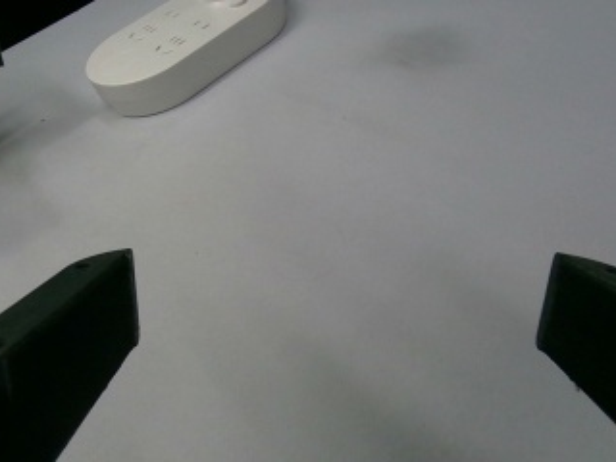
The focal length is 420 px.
What's the depth to point column 566, row 341? Tell me briefly.
=> Around 8.7 cm.
How far back from the lens is point column 181, row 235? Answer in a sentence.
=> I'd estimate 23.8 cm.
How far is it from point column 330, row 312 over to point column 126, row 436? Answer in a sentence.
=> My estimate is 10.3 cm.
Please tell me the depth of point column 164, row 389 as seen from the camera. Tell me briefly.
=> About 18.5 cm from the camera.
For my depth test, please say which of point column 337, row 181 and point column 330, row 312 is the farther object. Answer in a sentence.
=> Point column 337, row 181 is deeper.
What's the z-distance of point column 126, row 436 from the camera? Tell me briefly.
=> Roughly 17.6 cm from the viewpoint.
Estimate the camera's range to point column 474, row 128. Tell me briefly.
=> Roughly 24.0 cm.
Point column 337, row 181 is how far from point column 474, row 128? Tell me briefly.
=> Straight line: 8.3 cm.
